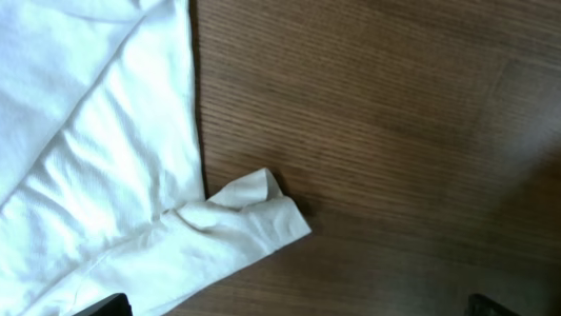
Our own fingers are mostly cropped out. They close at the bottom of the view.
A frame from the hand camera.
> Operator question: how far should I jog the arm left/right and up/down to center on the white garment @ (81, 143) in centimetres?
Shift it 10.7 cm to the left and 2.0 cm up.
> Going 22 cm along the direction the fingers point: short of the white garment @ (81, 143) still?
No
